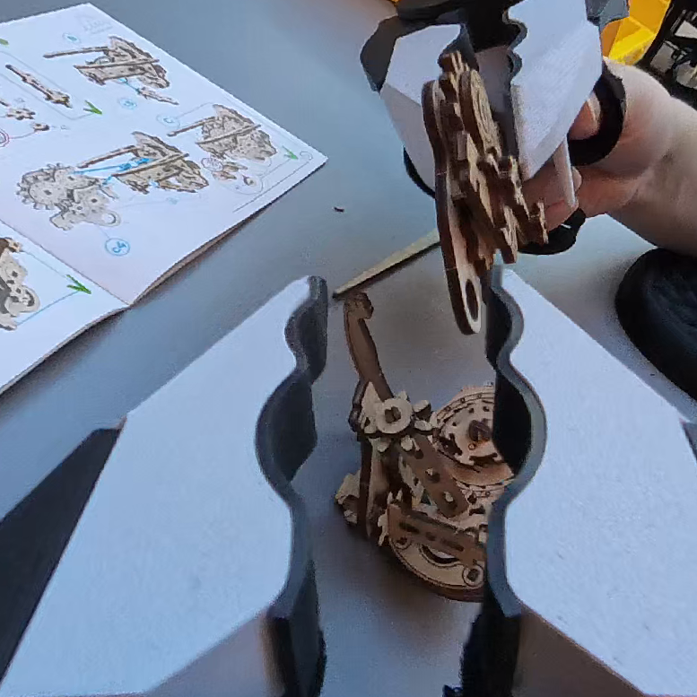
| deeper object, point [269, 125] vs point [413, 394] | point [269, 125] |
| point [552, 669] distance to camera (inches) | 2.7 |
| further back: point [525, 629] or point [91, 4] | point [91, 4] |
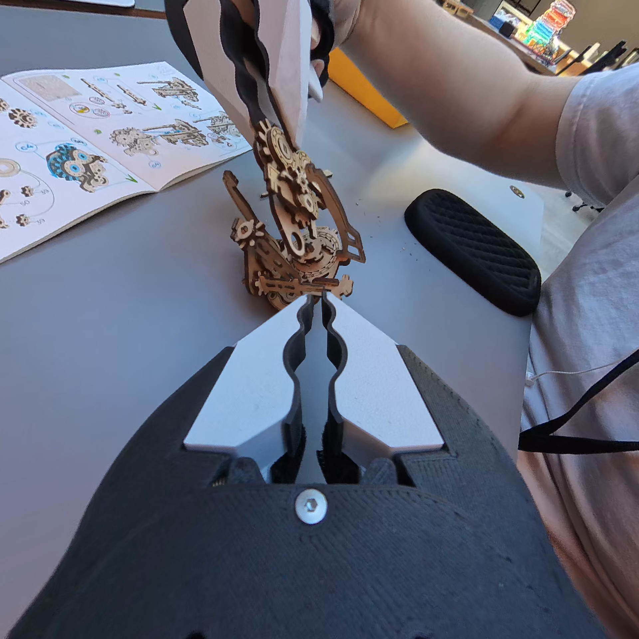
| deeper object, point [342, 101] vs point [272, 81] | point [342, 101] |
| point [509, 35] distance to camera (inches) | 79.6 |
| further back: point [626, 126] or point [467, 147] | point [467, 147] |
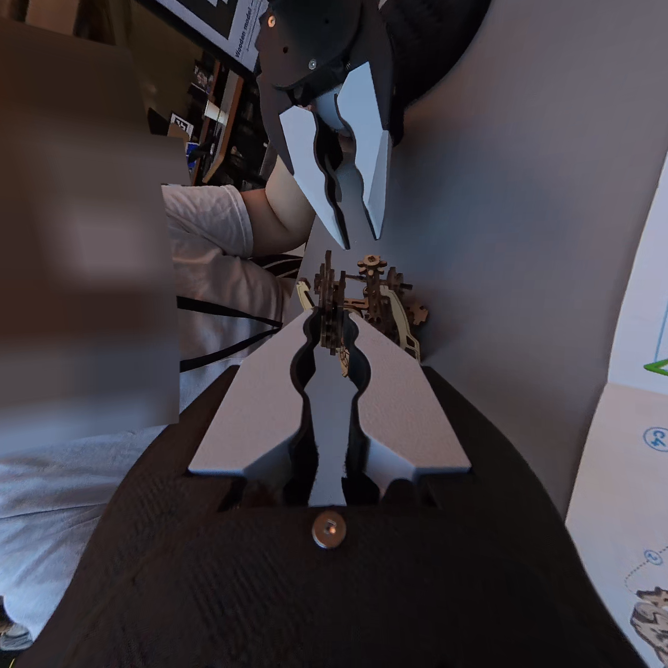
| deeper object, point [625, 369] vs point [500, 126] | point [500, 126] |
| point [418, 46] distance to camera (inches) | 9.3 |
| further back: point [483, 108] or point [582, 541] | point [483, 108] |
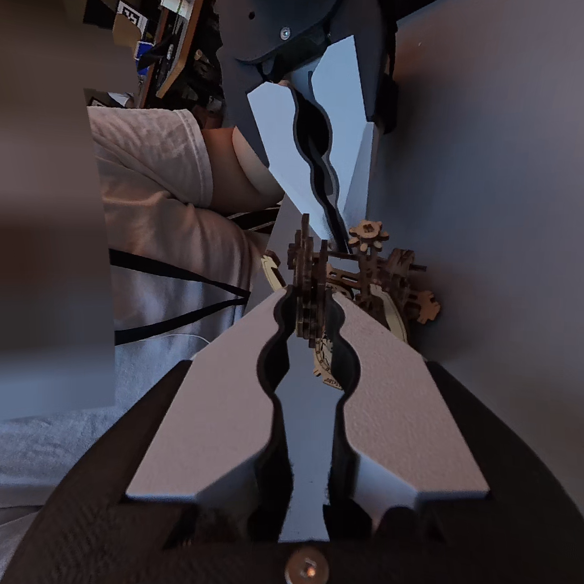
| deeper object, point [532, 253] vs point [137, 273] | point [137, 273] |
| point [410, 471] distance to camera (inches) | 2.5 |
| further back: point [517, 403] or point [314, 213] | point [314, 213] |
